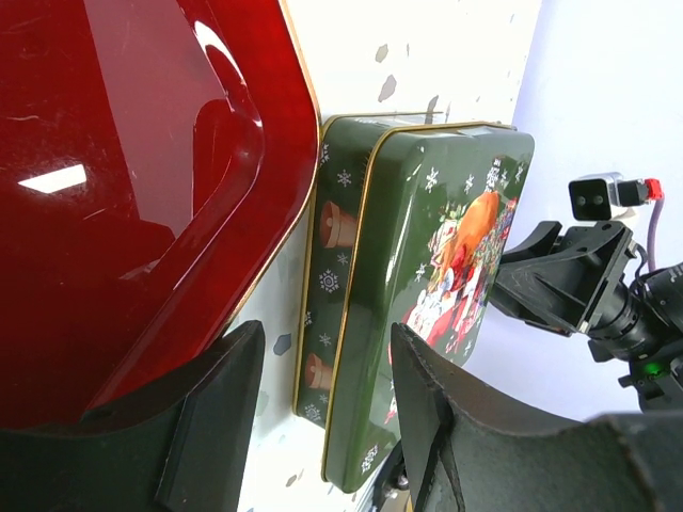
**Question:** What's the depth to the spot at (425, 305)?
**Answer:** 19.5 centimetres.

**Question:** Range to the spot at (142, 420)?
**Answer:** 6.6 centimetres.

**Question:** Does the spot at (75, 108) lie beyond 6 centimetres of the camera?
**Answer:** Yes.

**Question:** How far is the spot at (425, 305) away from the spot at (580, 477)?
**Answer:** 15.9 centimetres.

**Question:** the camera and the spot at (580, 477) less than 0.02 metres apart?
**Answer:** No.

